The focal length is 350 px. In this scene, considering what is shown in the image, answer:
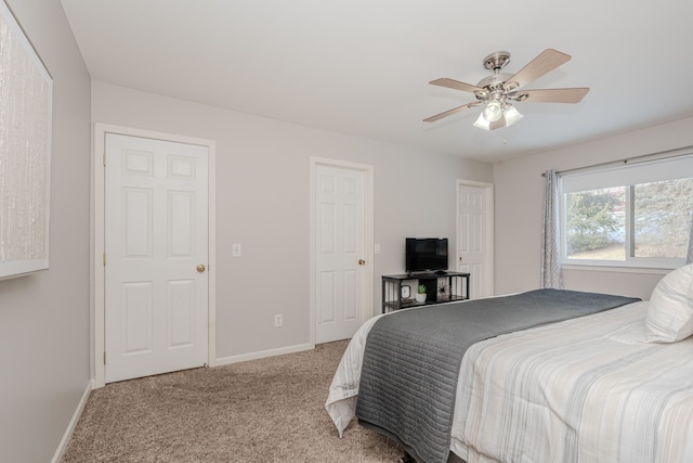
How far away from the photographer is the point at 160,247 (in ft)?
9.94

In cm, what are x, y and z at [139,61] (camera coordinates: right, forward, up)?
(-145, 247, 119)

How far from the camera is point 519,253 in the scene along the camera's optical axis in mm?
5055

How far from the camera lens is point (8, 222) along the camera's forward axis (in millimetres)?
1112

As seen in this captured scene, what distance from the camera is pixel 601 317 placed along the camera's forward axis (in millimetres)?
2078

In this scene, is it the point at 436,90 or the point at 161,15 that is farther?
the point at 436,90

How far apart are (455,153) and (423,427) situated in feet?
13.3

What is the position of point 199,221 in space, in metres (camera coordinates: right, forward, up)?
(-1.32, 3.19, 0.09)

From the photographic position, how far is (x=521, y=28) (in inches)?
81.0

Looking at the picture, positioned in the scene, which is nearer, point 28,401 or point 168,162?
point 28,401

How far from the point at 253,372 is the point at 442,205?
3206 mm

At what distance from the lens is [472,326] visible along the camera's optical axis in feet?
5.72

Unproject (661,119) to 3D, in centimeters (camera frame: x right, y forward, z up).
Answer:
(315, 356, 112)

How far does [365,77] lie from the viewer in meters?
2.69

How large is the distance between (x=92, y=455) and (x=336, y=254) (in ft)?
8.71

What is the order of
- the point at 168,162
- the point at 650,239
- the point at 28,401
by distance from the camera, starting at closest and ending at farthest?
the point at 28,401, the point at 168,162, the point at 650,239

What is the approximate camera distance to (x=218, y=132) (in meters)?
3.29

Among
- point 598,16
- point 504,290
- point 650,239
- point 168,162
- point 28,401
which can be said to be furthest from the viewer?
point 504,290

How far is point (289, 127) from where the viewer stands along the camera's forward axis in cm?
368

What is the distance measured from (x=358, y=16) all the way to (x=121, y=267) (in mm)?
2561

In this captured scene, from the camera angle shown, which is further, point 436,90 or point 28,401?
point 436,90

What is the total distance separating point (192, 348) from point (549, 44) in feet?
11.7

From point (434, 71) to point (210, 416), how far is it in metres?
2.81
